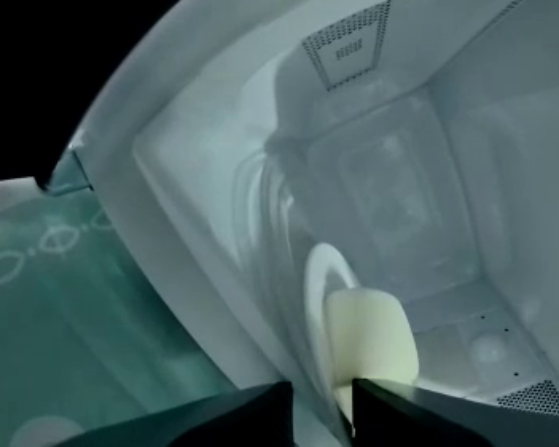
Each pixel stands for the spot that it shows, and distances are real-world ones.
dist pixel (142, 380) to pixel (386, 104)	33.5 centimeters
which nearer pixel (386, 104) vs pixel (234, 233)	pixel (234, 233)
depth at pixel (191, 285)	9.3 centimeters
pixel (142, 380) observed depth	8.5 centimeters
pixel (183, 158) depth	9.7 centimeters
